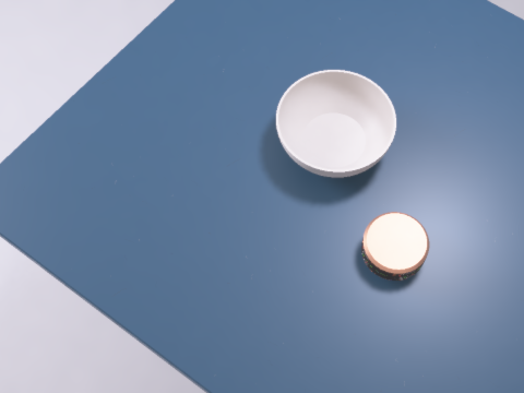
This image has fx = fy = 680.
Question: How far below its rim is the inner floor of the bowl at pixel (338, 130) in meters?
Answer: 0.054

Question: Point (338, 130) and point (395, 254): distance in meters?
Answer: 0.215

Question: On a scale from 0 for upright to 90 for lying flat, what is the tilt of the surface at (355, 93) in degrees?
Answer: 32

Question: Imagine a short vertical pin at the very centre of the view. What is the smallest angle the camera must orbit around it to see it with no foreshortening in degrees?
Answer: 64

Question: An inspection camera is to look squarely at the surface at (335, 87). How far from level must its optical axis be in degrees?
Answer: 30

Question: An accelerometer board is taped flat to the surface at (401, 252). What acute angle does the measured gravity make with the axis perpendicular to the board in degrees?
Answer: 0

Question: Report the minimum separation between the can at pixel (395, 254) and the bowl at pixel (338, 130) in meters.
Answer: 0.063

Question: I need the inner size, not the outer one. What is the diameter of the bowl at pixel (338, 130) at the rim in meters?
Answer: 0.156

